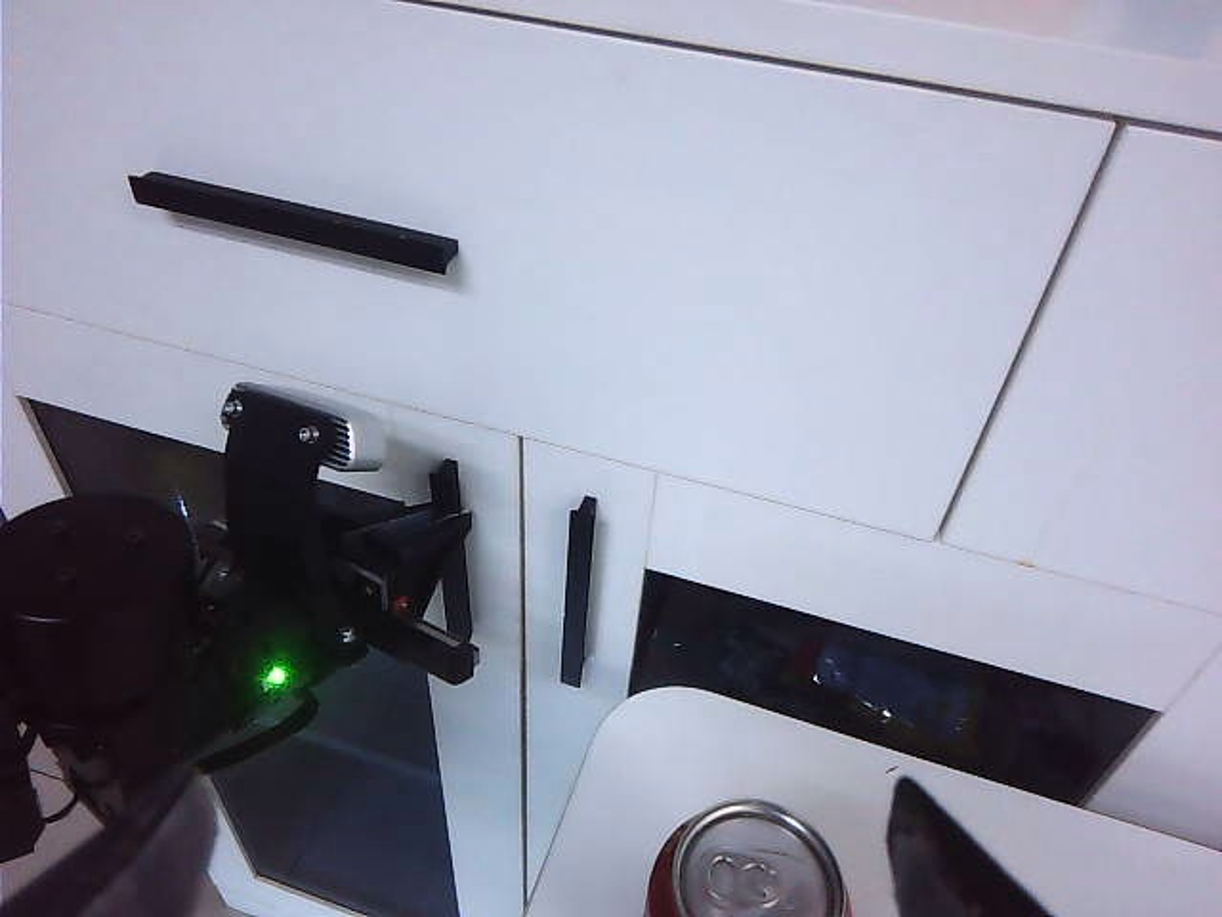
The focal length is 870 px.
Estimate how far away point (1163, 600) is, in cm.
36.5
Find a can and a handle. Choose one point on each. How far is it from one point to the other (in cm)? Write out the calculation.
Can: pixel (745, 858), depth ≈ 27.5 cm
Handle: pixel (430, 253), depth ≈ 35.4 cm
Gap across the image ≈ 24.0 cm
Depth gap = 35.4 − 27.5 = 7.9 cm
Distance = √(gap across the image² + depth gap²) = √(24.0² + 7.9²) = 25.3 cm
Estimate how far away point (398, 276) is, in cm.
38.1
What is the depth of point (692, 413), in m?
0.378
